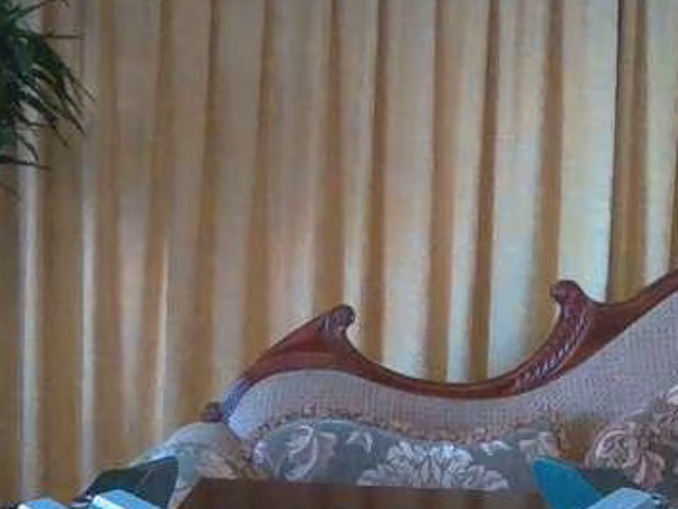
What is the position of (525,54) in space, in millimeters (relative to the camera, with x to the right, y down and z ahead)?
(584, -627, 2420)

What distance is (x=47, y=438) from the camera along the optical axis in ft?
8.056

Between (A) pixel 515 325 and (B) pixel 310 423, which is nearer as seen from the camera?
(B) pixel 310 423

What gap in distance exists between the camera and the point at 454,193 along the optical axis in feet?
7.966

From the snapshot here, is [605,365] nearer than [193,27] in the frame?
Yes

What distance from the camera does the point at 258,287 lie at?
245.8 centimetres

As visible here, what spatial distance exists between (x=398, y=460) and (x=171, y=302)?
112.8cm

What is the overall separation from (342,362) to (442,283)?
2.187 feet

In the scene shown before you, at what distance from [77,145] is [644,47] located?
184.2 centimetres

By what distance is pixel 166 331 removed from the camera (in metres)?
2.469

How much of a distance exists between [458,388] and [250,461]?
573 mm

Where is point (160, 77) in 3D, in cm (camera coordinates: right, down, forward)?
(-57.9, -57.0, 245.6)

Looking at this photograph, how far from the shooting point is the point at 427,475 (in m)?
1.592

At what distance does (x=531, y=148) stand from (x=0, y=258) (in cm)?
175.7

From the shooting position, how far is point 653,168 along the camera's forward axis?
2432 millimetres

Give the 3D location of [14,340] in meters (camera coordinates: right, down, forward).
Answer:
(-1.077, 0.286, 2.457)

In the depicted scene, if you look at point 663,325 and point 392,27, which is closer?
point 663,325

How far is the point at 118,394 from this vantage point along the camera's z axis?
2.476 m

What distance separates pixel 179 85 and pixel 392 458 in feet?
4.730

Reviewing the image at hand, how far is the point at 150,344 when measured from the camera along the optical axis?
2477mm

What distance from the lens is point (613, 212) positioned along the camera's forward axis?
2376mm
